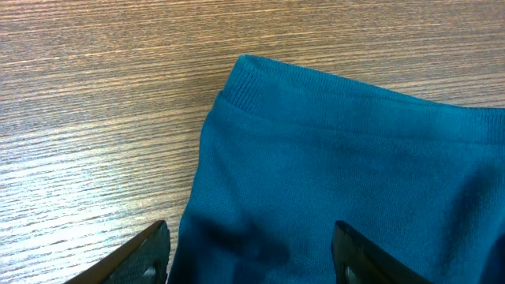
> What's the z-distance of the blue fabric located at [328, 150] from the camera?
roughly 125 mm
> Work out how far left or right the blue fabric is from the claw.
right 38 mm
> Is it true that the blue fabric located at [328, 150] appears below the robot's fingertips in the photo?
no
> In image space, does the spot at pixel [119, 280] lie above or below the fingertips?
below
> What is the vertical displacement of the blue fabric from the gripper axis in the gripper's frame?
up 14 mm
